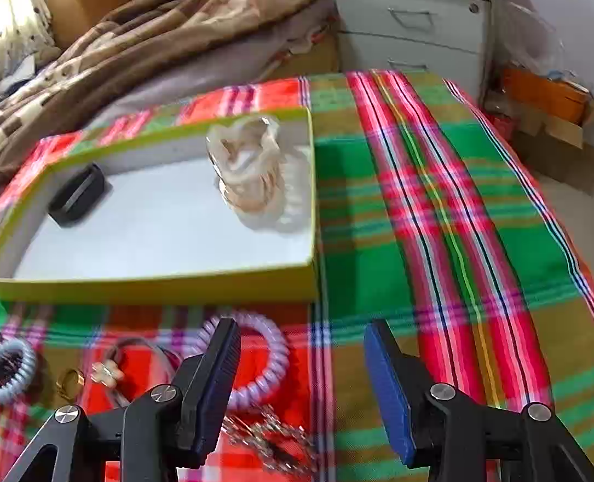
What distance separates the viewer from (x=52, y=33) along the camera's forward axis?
1596 millimetres

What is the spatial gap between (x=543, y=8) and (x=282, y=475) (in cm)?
127.1

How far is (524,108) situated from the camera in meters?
0.769

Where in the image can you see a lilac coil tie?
(264, 358)

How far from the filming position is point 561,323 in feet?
0.449

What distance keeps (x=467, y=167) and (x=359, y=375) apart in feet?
0.550

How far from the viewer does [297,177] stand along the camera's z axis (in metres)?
0.237

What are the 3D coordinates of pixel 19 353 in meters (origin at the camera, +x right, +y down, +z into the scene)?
(-0.179, 0.072, 0.153)

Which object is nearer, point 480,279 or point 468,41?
point 480,279

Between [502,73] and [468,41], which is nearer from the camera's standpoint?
[468,41]

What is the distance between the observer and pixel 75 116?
467 mm

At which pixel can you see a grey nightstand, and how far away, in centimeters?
(412,24), 63.9 centimeters

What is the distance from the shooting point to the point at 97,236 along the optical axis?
0.754ft

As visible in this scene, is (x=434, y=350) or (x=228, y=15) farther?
(x=228, y=15)

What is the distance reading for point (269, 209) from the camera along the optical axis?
0.715ft

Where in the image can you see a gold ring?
(70, 383)

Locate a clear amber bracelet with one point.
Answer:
(251, 164)

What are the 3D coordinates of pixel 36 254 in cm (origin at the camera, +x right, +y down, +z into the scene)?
(-22.8, 1.1, 23.1)

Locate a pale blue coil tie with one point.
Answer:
[4,372]

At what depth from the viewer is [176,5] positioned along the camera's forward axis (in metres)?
1.005

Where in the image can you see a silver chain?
[275,440]

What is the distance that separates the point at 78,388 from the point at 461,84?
0.876 metres

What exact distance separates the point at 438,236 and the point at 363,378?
0.308 ft
